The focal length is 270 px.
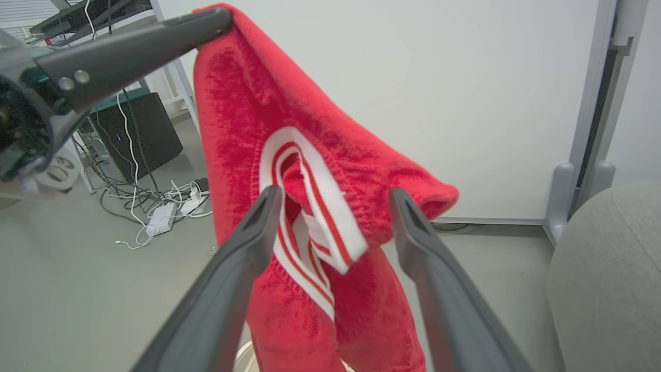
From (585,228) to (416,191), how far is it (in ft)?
1.42

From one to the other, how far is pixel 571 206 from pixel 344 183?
80.0 centimetres

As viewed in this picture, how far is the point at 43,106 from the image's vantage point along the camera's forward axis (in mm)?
96

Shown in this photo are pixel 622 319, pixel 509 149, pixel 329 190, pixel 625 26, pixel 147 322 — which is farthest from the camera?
pixel 147 322

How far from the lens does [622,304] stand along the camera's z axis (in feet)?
0.87

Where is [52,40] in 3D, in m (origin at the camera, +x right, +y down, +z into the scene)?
(-1.082, -0.565, 1.002)

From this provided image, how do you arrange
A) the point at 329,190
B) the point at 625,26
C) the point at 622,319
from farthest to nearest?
the point at 625,26 → the point at 622,319 → the point at 329,190

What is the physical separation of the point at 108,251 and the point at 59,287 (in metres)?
0.19

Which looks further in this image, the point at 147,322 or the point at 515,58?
the point at 147,322

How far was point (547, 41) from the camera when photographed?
486mm

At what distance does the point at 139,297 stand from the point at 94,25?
951mm

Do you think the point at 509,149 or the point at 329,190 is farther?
the point at 509,149

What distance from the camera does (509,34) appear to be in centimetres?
50.0

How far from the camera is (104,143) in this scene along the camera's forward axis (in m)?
1.48

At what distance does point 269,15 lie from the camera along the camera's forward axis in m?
0.62

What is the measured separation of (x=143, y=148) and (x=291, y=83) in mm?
2039

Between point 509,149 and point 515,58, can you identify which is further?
point 509,149

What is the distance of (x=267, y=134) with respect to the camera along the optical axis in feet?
0.45

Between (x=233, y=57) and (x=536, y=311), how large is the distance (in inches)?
29.01

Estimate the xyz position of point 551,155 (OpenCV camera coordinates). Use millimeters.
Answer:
(504, -69, 592)

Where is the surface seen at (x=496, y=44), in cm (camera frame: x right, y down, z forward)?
(32.8, -28.1, 51.5)

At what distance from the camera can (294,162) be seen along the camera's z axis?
0.14 m

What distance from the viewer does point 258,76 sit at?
129 millimetres
